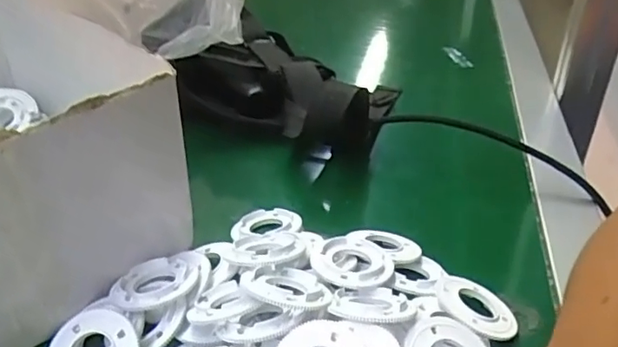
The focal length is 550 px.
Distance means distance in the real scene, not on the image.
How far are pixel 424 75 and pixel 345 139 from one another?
0.199 m

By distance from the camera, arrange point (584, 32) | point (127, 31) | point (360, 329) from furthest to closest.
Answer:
point (584, 32) > point (127, 31) > point (360, 329)

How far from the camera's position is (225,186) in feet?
1.624

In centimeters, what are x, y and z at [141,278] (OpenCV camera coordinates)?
(-8.7, 5.5, 28.7)

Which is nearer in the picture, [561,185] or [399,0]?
[561,185]

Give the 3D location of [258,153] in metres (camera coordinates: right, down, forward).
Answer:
(-0.042, -0.017, 0.452)

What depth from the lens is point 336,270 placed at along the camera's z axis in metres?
0.286

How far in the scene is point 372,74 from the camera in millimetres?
1344

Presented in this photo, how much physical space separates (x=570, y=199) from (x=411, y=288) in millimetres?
174

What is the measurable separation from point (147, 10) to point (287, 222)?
20.2 cm

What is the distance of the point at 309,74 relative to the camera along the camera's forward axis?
417 mm

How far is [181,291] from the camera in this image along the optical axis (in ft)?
0.883

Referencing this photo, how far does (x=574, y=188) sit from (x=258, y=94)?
25.5 cm

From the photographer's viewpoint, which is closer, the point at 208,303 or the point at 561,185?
the point at 208,303

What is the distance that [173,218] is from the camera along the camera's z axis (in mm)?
311

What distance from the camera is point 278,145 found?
0.440 metres

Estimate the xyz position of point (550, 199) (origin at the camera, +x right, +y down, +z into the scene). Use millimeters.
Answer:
(177, 19, 403)

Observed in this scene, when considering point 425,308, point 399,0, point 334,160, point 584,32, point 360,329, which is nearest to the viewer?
point 360,329

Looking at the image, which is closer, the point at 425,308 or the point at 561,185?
the point at 425,308

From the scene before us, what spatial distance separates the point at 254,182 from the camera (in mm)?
480

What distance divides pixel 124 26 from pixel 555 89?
0.403m

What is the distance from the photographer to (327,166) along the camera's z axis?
461 millimetres

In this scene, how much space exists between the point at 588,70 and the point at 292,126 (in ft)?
0.996
